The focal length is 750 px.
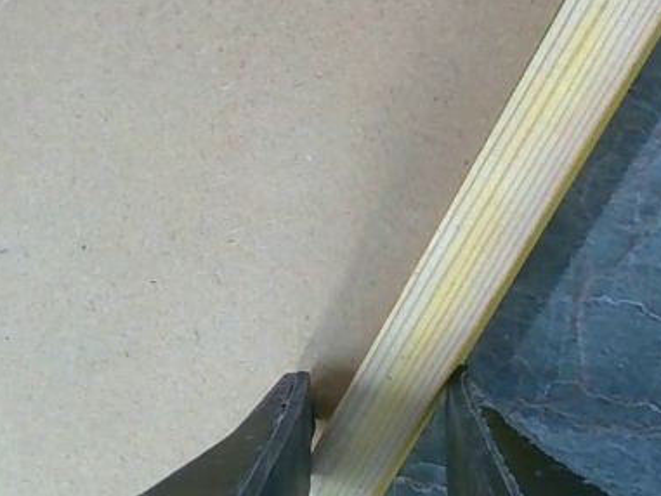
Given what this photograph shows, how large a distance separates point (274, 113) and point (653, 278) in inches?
3.22

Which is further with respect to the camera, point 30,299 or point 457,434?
point 30,299

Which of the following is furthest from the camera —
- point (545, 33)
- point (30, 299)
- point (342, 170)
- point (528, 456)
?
point (30, 299)

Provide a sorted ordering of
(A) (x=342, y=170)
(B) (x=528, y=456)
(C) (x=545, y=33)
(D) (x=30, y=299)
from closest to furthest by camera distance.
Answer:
(B) (x=528, y=456) → (C) (x=545, y=33) → (A) (x=342, y=170) → (D) (x=30, y=299)

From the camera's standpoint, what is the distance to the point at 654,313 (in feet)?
0.445

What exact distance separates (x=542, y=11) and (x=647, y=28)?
0.069 feet

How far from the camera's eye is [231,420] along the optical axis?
0.168 metres

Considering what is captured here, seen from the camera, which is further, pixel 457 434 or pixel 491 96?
pixel 491 96

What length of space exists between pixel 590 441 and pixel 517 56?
7.5 cm

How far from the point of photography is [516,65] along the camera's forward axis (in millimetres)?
141

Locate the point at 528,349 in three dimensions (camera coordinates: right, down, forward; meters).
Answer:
(0.039, 0.020, 0.145)

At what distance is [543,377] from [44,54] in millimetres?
129

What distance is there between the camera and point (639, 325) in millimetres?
137

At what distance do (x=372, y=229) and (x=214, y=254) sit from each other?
0.036 meters

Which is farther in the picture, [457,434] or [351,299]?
[351,299]

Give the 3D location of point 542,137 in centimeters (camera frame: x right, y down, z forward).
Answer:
(3.7, -1.9, 13.1)

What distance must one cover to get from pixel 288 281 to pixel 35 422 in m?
0.076

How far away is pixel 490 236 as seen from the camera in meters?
0.136

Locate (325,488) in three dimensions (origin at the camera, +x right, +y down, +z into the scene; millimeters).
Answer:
(-1, 49, 151)

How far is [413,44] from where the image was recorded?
0.485 feet

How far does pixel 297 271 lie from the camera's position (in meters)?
0.159

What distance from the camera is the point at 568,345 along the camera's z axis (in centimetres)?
14.2

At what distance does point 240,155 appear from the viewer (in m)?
0.161
